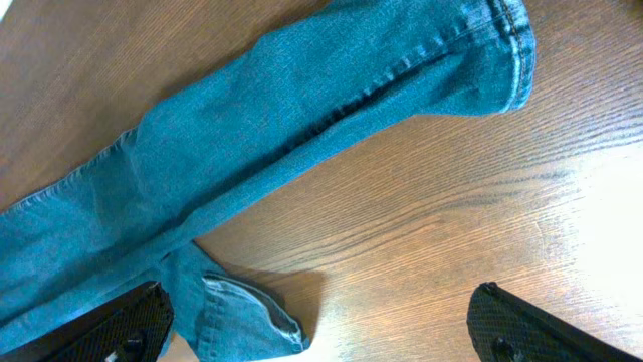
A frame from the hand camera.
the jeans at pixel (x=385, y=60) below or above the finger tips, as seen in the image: Above
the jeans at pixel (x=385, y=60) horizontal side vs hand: Right
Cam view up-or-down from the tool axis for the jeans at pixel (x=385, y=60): Up
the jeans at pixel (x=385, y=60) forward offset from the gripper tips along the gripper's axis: 19.9 centimetres
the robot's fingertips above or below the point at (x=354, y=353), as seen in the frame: Above
